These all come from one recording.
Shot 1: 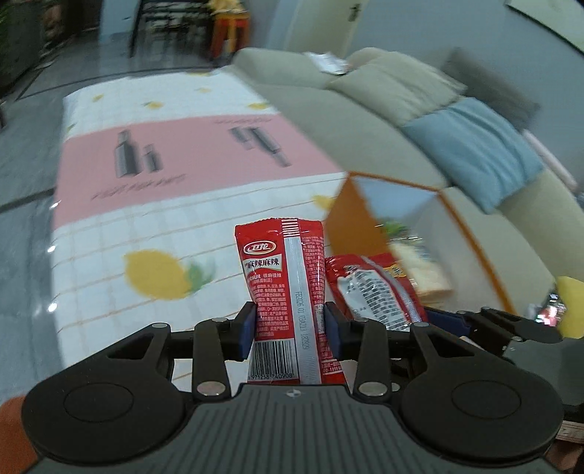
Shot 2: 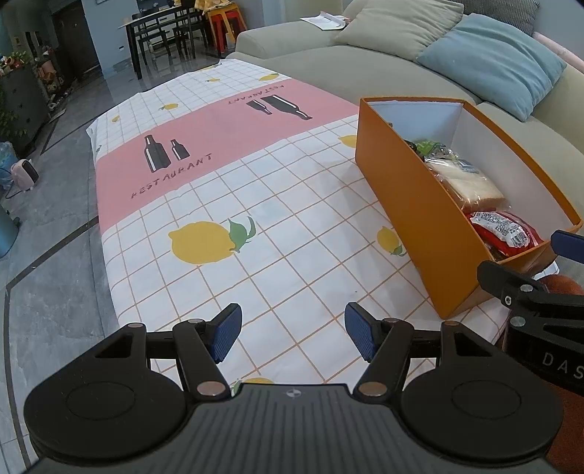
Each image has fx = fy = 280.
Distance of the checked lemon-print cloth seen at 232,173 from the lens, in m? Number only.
0.434

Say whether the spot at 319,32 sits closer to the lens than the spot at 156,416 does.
No

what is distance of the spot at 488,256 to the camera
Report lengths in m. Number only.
0.175

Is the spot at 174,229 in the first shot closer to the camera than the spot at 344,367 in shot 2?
No

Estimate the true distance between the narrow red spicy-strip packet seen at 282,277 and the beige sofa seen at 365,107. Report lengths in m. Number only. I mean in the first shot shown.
1.038

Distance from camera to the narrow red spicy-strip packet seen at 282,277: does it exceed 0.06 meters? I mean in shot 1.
Yes

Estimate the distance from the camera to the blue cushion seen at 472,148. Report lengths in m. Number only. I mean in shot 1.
0.730

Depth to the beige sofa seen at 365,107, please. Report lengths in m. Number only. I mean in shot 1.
0.986

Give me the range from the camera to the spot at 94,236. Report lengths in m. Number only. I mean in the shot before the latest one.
0.314

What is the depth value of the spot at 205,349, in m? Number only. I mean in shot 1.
0.078

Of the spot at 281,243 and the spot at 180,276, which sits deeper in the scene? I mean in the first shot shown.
spot at 180,276

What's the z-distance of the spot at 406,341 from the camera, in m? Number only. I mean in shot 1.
0.086

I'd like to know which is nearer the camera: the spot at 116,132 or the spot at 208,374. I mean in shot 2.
spot at 208,374

